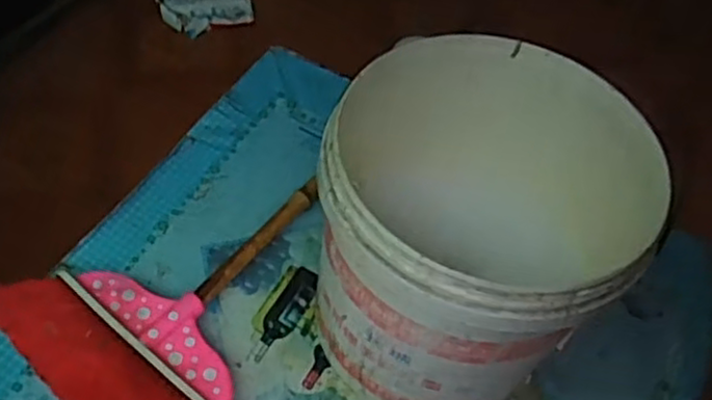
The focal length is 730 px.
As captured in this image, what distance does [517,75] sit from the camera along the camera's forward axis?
2.475 ft

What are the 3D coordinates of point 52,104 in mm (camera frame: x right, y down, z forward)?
(-791, -250, 1832)

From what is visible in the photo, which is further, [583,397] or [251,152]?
[251,152]

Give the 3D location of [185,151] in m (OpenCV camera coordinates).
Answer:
(-0.242, -0.069, 1.019)

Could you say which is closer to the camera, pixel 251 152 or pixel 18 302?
pixel 18 302

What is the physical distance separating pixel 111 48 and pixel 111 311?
1.37 meters

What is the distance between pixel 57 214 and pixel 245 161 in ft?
3.29

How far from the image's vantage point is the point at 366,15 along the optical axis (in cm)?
211.9

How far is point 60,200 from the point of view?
5.966 feet

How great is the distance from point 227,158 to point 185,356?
32.0cm

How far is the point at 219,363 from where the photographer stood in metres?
0.82

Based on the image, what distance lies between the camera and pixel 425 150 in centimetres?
78.5

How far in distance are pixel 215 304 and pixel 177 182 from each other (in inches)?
7.86

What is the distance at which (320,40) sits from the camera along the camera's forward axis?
6.826ft

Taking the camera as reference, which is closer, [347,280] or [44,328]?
[347,280]

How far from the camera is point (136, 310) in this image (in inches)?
33.09

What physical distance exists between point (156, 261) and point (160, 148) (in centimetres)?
108.3

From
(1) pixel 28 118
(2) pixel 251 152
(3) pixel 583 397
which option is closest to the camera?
(3) pixel 583 397

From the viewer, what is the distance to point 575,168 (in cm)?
76.3

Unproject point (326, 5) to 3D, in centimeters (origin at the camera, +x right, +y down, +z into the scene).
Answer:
(-8.7, -56.4, 213.1)

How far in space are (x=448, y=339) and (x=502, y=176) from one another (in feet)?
0.64

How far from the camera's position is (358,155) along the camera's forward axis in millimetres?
792

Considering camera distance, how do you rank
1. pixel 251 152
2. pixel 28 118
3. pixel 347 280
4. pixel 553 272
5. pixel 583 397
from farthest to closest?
pixel 28 118
pixel 251 152
pixel 583 397
pixel 553 272
pixel 347 280
